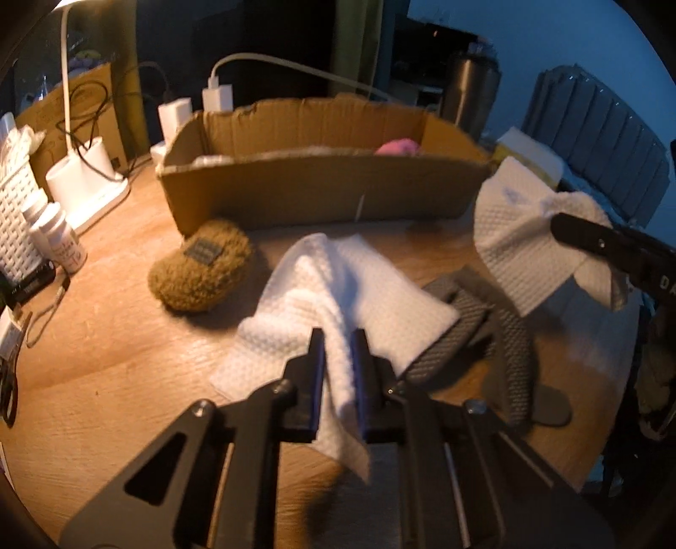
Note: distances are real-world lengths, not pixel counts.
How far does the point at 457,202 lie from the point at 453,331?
13.1 cm

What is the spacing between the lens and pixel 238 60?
21.67 inches

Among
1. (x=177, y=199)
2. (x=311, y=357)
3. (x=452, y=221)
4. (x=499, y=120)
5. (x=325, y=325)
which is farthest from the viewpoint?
(x=499, y=120)

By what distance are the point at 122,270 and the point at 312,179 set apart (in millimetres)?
169

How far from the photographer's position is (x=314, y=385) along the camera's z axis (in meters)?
0.083

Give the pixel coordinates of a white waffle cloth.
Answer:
(338,296)

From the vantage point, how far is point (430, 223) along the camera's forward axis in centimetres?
21.8

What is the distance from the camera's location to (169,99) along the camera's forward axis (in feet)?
0.671

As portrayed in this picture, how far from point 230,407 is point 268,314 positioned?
7.6 cm

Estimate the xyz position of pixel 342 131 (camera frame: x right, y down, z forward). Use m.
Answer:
(0.008, -0.154, 0.251)

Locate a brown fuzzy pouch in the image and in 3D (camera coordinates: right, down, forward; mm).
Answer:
(203, 265), at (-74, -4, 132)

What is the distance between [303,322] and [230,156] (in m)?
0.212

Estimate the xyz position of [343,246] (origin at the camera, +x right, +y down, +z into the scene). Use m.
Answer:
(0.005, -0.019, 0.186)

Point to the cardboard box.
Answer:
(320,199)

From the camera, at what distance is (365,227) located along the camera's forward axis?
20.6cm

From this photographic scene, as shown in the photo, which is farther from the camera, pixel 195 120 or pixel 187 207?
pixel 195 120

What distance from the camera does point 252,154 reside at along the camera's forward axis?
249 mm

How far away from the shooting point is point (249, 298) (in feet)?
0.511

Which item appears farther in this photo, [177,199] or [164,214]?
[164,214]

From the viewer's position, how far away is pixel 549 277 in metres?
0.123
